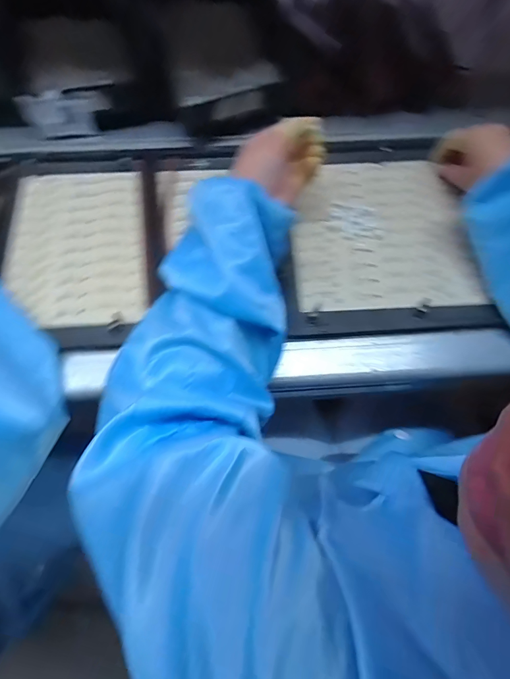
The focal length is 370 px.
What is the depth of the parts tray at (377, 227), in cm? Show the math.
Edge pixels: (291, 246), (468, 246)
Physical size ≈ 21.3 cm
Size in the image = 468 − 291 = 177 px
Distance from the camera = focal length × physical size ÷ size in the image = 370 × 21.3 ÷ 177 = 44.5 cm
